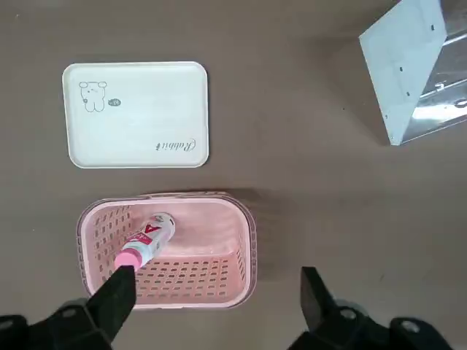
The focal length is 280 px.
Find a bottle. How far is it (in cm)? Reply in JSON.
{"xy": [144, 242], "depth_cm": 48.4}
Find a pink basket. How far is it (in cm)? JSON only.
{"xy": [244, 240], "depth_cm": 47.8}
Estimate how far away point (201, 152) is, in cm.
61.5
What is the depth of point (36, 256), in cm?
66.0
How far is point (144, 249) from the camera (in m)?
0.472
